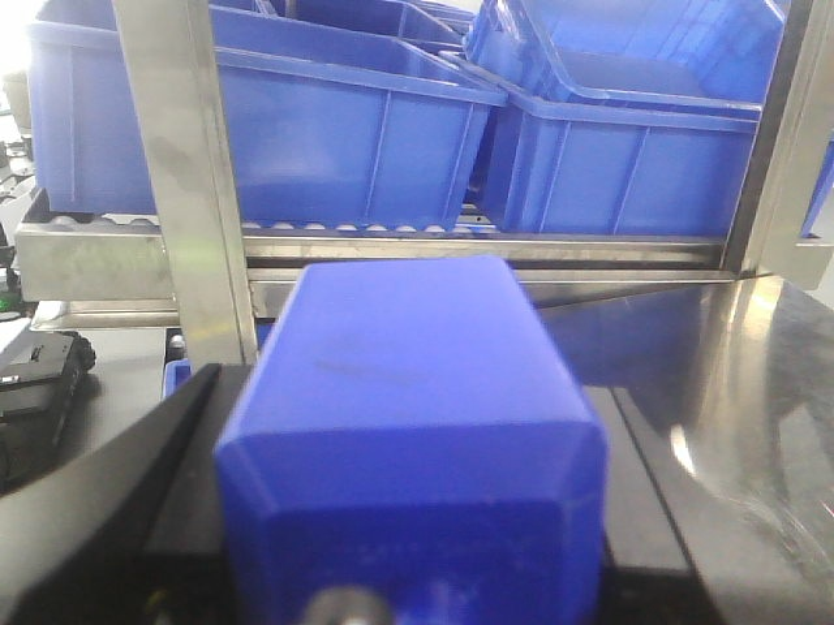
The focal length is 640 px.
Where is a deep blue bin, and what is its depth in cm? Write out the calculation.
Location: (409, 452)
Endpoints: (220, 440), (605, 440)
Span in the image = 605 - 220 = 385 px
Actual span ~ 4.1 cm
Depth = focal length * actual span / span in the image = 640 * 4.1 / 385 = 6.8 cm
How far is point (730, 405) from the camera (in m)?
0.557
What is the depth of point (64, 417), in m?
1.431
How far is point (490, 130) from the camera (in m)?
0.765
